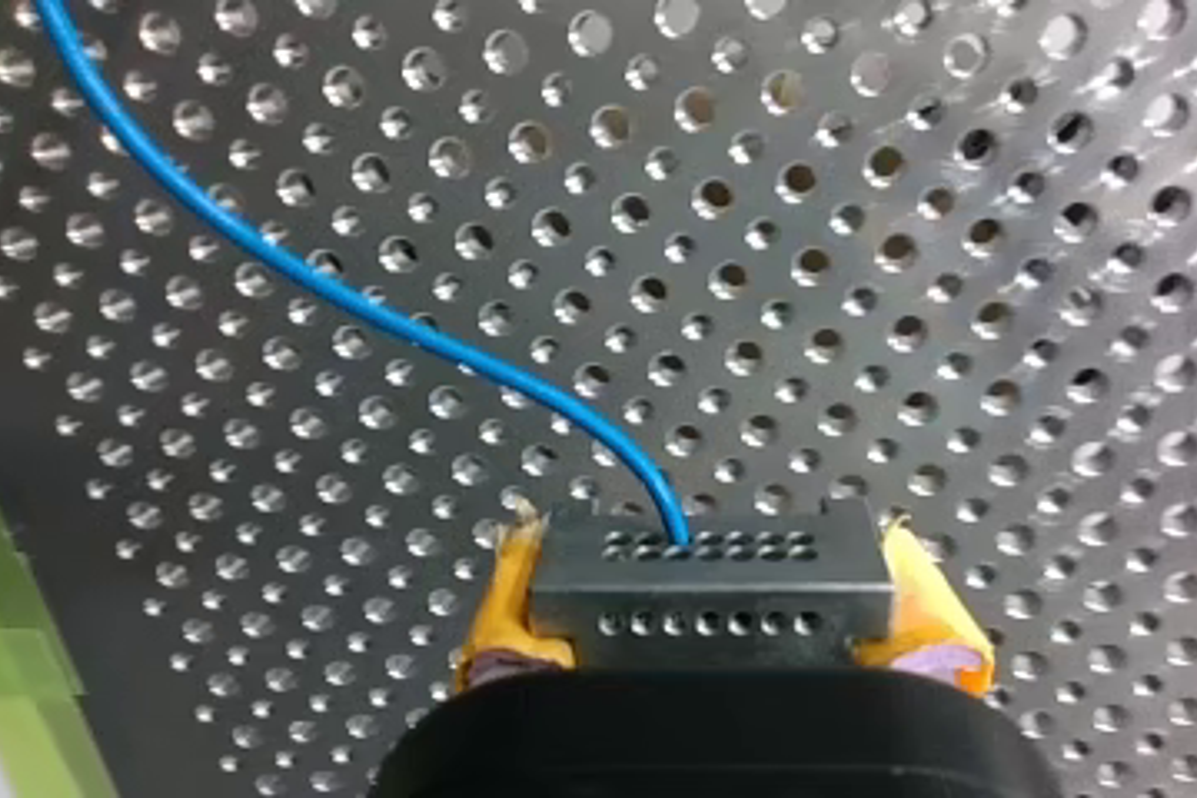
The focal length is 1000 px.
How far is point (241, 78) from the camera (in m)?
0.237
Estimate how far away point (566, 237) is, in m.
0.245
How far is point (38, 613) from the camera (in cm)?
31.0
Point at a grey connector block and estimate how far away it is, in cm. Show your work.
Pixel: (763, 596)
Endpoints: (532, 597), (888, 581)
Size in pixels = √((888 - 532)² + (597 - 581)²) = 356 px
Physical size ≈ 4.0 cm
Depth = focal length × physical size / size in pixels = 1000 × 4.0 / 356 = 11.2 cm
